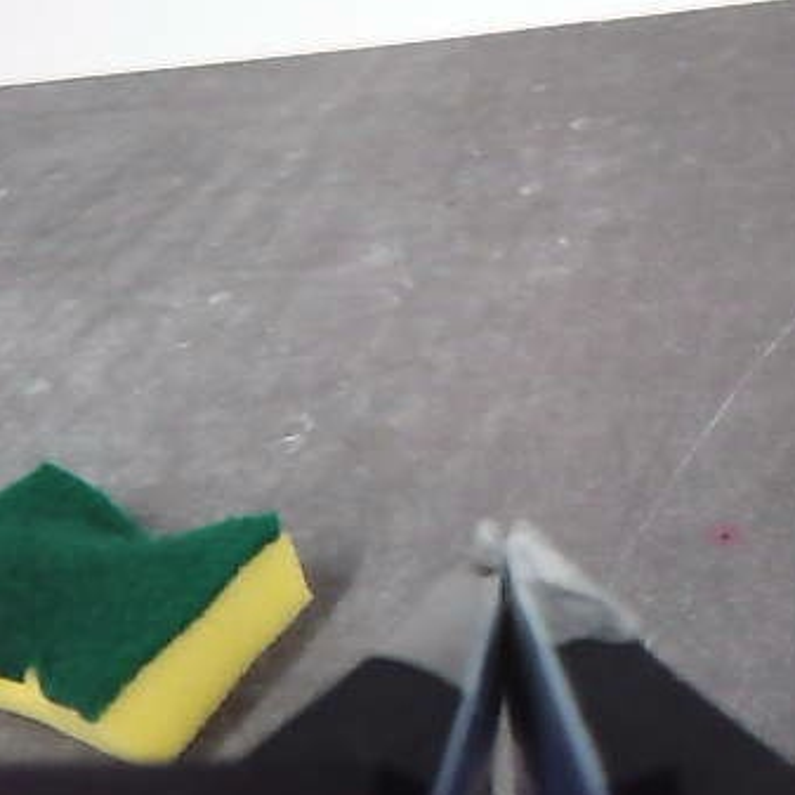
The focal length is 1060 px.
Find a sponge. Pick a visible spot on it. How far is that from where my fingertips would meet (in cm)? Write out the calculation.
Where the fingertips would meet: at (505, 558), depth ≈ 13.4 cm
Sponge: at (67, 616), depth ≈ 27.6 cm
Forward = object depth - fingertip depth = 27.6 - 13.4 = 14.2 cm
Right of the fingertips ≈ -11.3 cm
Down from the fingertips ≈ 4.2 cm
Total distance = √(forward² + right² + down²) = √(14.2² + (-11.3)² + 4.2²) = 18.6 cm
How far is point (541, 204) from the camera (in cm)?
52.0
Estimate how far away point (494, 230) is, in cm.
50.2
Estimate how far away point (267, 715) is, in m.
0.280
